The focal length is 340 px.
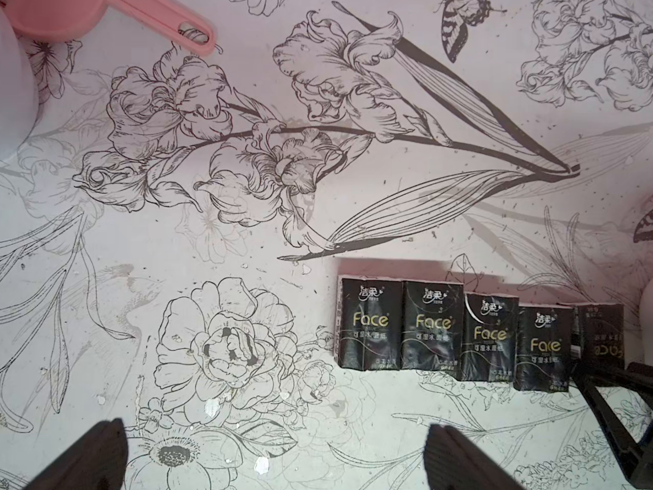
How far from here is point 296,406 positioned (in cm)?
26.1

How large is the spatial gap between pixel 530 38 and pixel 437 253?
0.190 metres

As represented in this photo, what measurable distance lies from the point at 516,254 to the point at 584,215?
0.071 m

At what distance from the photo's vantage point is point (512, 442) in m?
0.307

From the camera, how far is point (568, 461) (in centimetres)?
32.0

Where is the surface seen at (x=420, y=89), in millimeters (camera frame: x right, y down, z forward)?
(74, -118, 293)

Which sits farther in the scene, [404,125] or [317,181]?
[404,125]

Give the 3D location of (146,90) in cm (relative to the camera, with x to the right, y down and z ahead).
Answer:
(-13.4, -10.7, 23.9)

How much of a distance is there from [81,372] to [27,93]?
0.586 ft

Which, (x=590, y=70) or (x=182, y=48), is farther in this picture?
(x=590, y=70)

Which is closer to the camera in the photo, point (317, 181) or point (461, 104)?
point (317, 181)

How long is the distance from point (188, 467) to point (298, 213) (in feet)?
0.637

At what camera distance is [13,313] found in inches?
8.25

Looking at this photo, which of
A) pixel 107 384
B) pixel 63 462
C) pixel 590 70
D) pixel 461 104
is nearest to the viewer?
pixel 63 462

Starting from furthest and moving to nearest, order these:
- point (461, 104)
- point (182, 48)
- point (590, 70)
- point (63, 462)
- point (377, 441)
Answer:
1. point (590, 70)
2. point (461, 104)
3. point (377, 441)
4. point (182, 48)
5. point (63, 462)

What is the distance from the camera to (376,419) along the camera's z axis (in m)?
0.277

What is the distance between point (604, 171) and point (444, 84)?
0.160 metres

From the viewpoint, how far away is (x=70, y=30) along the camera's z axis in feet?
0.728

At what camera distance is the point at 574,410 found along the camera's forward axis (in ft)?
1.059

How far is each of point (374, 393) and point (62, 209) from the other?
0.265 meters

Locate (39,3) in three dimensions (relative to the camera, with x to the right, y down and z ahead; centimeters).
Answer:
(-20.1, -15.9, 21.7)

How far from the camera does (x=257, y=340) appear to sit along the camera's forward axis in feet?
0.834

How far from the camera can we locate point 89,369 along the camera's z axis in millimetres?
222
